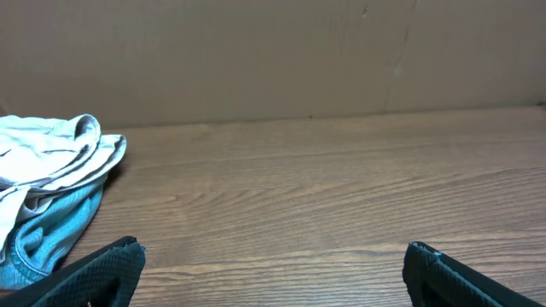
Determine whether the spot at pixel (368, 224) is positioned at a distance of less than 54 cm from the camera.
Yes.
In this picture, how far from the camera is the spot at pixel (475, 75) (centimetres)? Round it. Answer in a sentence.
The spot at pixel (475, 75) sits 63 cm from the camera.
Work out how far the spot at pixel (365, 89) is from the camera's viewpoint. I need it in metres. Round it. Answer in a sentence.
Along the camera's viewing axis, the spot at pixel (365, 89) is 0.62 m out.
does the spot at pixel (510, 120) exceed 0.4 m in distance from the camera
Yes.
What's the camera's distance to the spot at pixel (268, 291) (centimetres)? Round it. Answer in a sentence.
The spot at pixel (268, 291) has a depth from the camera of 27 cm.
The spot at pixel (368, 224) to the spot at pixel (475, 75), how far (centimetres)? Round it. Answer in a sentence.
Measured point to point, the spot at pixel (368, 224) and the spot at pixel (475, 75) are 53 cm apart.
